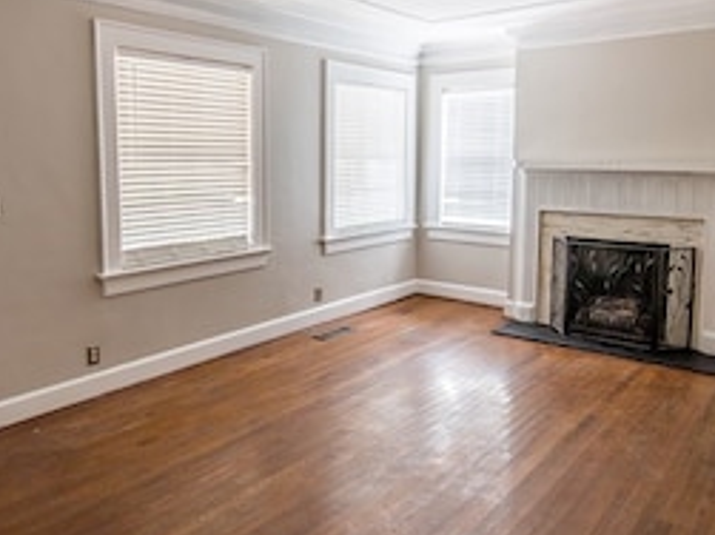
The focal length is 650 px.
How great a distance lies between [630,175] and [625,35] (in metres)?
1.05

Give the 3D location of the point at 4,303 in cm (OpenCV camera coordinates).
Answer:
(-190, 18, 333)

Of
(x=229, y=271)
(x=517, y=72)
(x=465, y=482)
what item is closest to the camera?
(x=465, y=482)

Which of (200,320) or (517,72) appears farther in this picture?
(517,72)

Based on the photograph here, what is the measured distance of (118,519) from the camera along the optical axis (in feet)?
8.63

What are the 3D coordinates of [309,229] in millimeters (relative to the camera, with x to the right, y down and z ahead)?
(-432, -335, 5265)

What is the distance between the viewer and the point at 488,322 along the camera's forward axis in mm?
5754

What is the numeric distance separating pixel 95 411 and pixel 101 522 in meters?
1.16

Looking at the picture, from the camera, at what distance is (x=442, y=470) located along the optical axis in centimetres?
313

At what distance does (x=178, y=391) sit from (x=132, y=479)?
1.06 meters

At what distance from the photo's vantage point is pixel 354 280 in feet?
19.3

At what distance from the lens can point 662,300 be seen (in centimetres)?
506

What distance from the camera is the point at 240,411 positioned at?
146 inches

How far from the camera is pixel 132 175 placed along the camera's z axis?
386cm

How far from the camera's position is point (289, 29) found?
4745 mm

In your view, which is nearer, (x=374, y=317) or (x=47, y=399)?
(x=47, y=399)

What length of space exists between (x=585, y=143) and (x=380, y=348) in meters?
2.30

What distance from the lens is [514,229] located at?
5752mm

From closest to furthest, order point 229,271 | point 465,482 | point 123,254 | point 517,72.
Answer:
point 465,482, point 123,254, point 229,271, point 517,72

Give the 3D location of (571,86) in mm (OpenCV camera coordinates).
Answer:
(1665, -1470, 5262)

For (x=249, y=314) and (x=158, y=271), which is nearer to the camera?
(x=158, y=271)

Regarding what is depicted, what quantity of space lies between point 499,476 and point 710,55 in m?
3.46

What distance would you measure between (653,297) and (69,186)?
13.7ft
